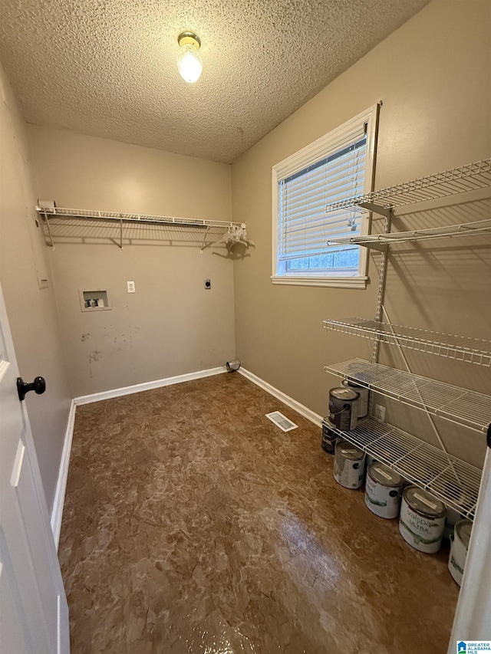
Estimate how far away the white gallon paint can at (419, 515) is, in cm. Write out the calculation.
Edges: (422, 488), (422, 553)
True size ≈ 30.7 cm
Size in pixels = 553 − 488 = 65 px
Focal length ≈ 260 px
Depth = focal length × true size / size in pixels = 260 × 30.7 / 65 = 122.8 cm
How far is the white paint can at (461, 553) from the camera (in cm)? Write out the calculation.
Edges: (466, 519), (455, 582)
True size ≈ 27.6 cm
Size in pixels = √((466 − 455)² + (582 − 519)²) = 64 px
Depth = focal length × true size / size in pixels = 260 × 27.6 / 64 = 112.1 cm
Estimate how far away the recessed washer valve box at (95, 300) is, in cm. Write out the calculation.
Edges: (81, 301), (108, 301)
True size ≈ 28.4 cm
Size in pixels = 108 − 81 = 27 px
Depth = focal length × true size / size in pixels = 260 × 28.4 / 27 = 273.5 cm
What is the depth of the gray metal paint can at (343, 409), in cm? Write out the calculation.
Edges: (343, 387), (343, 431)
True size ≈ 27.9 cm
Size in pixels = 431 − 387 = 44 px
Depth = focal length × true size / size in pixels = 260 × 27.9 / 44 = 164.9 cm
